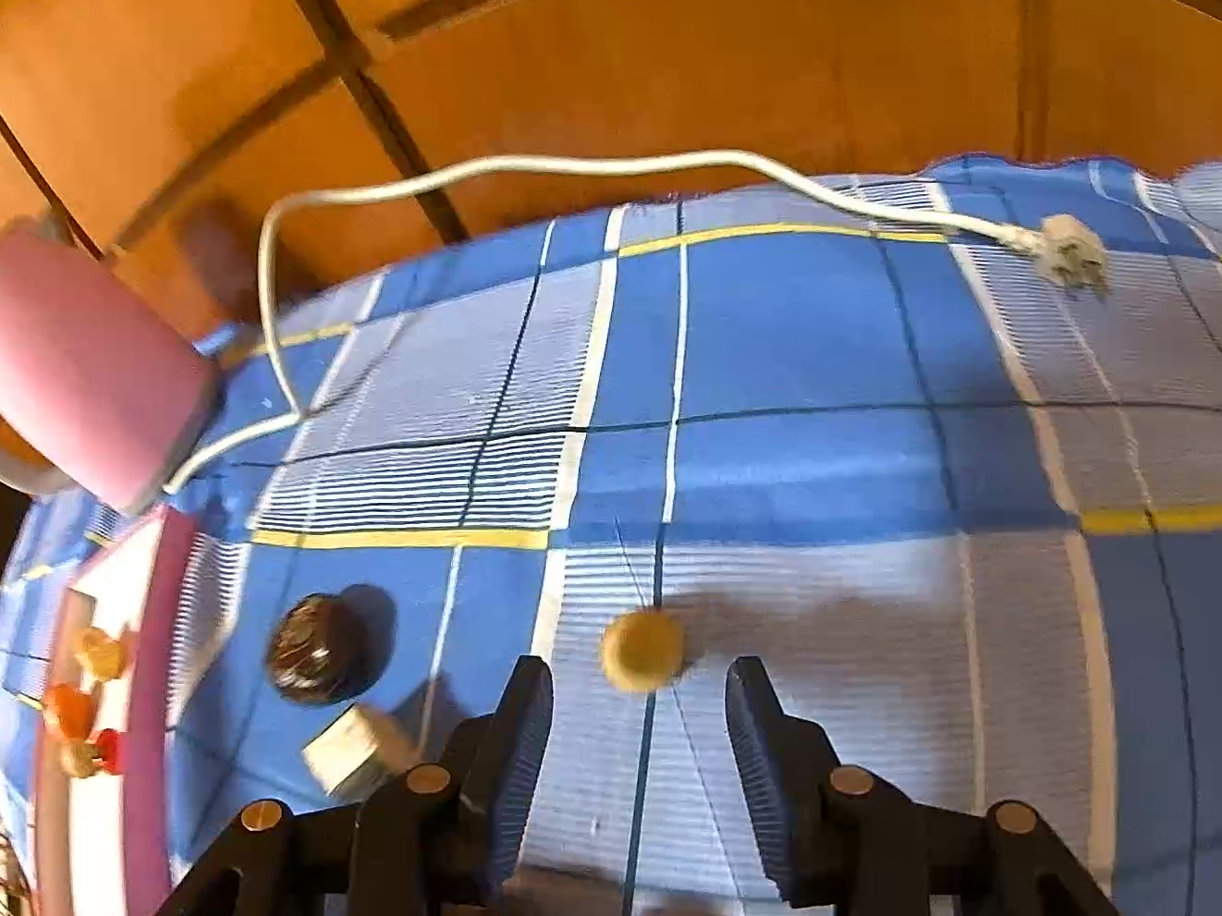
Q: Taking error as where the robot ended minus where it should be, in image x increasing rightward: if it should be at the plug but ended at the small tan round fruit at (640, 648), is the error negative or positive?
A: negative
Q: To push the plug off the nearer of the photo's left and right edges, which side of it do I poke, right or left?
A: left
